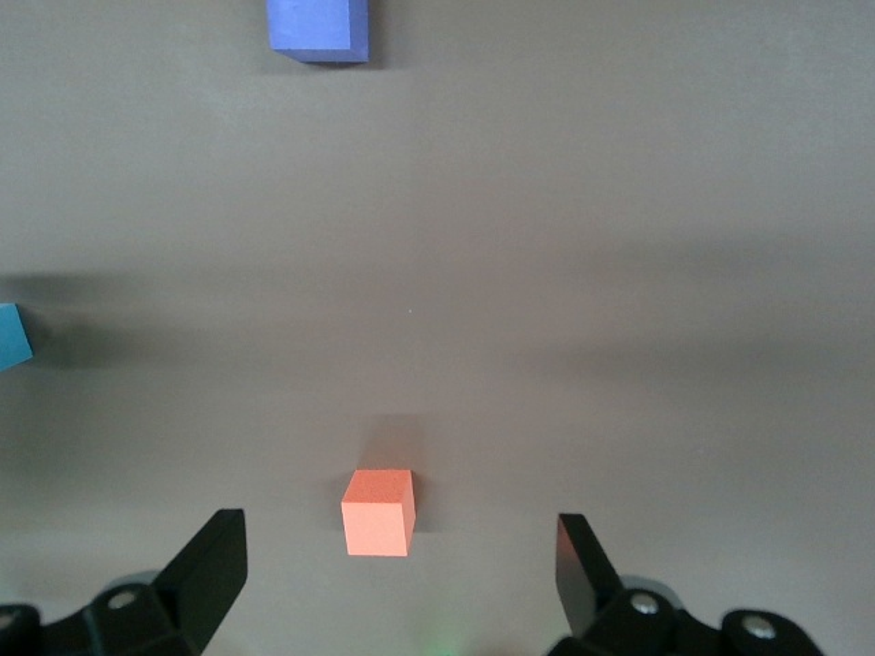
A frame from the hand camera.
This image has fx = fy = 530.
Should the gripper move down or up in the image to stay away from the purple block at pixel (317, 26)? down
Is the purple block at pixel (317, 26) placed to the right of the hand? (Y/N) N
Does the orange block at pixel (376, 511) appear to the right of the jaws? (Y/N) N
